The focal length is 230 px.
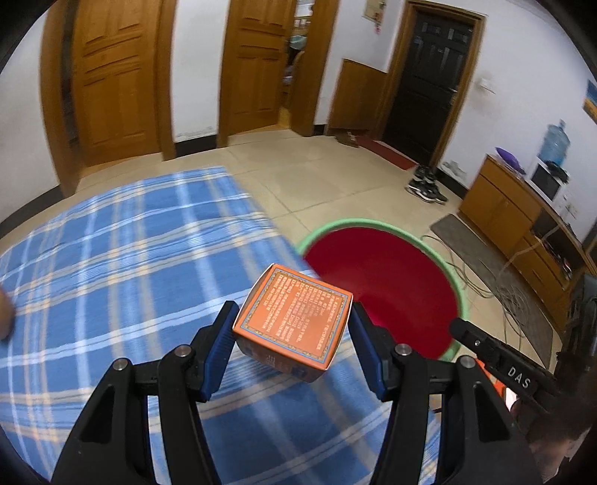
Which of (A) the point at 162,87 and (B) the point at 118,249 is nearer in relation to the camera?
(B) the point at 118,249

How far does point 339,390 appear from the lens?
0.156 m

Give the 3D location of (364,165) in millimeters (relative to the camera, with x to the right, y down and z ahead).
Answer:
(596, -699, 1832)

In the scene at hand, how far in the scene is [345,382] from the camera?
16.1 cm

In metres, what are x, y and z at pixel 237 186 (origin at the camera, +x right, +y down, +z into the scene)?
(-0.087, -0.090, 0.327)

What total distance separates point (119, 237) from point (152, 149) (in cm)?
177.8

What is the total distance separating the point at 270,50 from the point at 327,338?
7.814 feet

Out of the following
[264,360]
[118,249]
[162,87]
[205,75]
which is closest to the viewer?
[264,360]

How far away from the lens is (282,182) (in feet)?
4.649

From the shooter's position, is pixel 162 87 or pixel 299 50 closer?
pixel 162 87

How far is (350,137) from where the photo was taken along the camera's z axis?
2.146 m

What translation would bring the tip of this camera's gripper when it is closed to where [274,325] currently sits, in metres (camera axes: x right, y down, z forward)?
(-0.010, 0.001, -0.031)

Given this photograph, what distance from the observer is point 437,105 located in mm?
1746

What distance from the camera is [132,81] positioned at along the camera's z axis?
1.025 m

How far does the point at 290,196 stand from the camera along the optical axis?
4.332 ft

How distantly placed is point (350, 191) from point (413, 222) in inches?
18.34

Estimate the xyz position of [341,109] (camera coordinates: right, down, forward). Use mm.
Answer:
(483, -1439, 2070)

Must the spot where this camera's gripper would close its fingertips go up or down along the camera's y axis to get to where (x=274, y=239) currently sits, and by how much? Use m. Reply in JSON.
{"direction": "up", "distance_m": 0.043}

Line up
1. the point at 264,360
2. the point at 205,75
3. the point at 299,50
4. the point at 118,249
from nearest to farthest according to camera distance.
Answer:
the point at 264,360 < the point at 118,249 < the point at 205,75 < the point at 299,50

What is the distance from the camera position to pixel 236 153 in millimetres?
1636

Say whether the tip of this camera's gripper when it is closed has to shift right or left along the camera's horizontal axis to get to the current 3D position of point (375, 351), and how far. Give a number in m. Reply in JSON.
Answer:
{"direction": "right", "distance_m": 0.030}

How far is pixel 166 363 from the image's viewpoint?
64 millimetres

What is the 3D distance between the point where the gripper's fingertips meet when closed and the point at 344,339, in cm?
8.6

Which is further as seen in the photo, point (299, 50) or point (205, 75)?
point (299, 50)

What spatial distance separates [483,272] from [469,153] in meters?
1.275

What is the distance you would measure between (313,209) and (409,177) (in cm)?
120.3

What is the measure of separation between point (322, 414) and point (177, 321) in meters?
0.143
